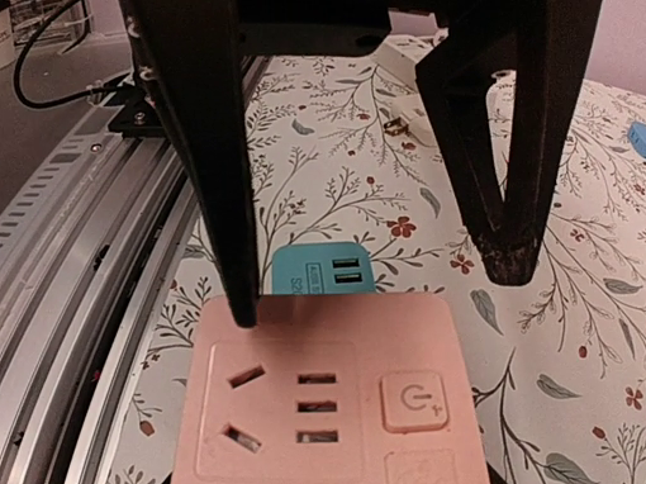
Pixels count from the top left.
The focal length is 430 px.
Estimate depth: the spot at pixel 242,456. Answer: 0.071 meters
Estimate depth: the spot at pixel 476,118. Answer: 0.120 meters
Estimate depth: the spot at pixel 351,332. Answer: 0.092 meters
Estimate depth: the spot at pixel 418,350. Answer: 0.088 meters
